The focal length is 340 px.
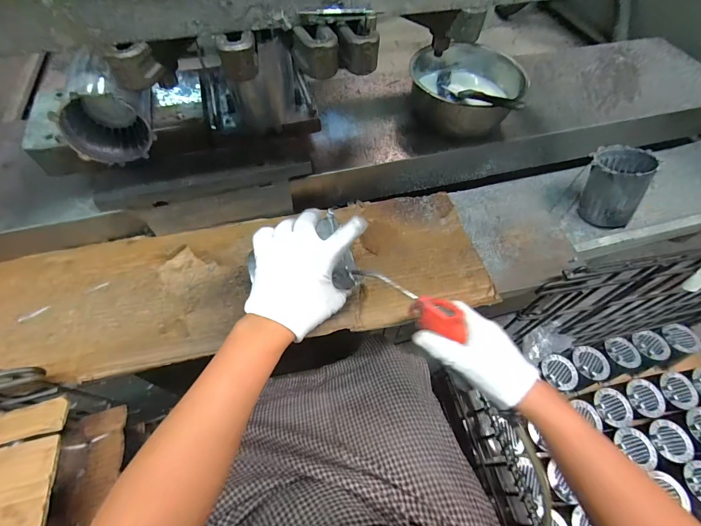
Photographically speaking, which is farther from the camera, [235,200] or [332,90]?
[332,90]

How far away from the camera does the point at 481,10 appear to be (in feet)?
1.00

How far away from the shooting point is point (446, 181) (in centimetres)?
62.4

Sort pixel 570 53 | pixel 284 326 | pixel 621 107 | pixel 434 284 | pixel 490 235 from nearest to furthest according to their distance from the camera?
pixel 284 326
pixel 434 284
pixel 490 235
pixel 621 107
pixel 570 53

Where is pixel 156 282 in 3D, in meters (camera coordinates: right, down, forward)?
(-0.276, 0.027, 0.480)

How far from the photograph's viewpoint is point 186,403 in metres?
0.29

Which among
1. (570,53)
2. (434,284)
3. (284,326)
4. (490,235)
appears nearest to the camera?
(284,326)

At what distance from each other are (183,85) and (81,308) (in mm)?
343

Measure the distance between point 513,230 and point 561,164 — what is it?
20.2 cm

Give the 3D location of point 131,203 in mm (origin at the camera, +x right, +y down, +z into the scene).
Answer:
(-297, -81, 459)

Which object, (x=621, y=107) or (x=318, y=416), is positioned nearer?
(x=318, y=416)

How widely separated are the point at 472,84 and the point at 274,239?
0.47 metres

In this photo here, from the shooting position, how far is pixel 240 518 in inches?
16.52

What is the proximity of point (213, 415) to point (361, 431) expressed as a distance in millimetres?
302

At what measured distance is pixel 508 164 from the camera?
2.050 feet

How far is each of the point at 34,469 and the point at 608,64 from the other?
113.9 centimetres

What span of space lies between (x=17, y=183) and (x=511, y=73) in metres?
0.79

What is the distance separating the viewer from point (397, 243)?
518 mm

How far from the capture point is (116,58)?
0.835ft

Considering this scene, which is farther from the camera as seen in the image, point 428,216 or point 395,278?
point 428,216

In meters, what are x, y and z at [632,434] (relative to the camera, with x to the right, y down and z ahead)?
(0.668, 0.408, 0.802)

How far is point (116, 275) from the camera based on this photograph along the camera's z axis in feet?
1.60

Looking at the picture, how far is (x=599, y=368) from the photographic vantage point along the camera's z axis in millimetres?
864
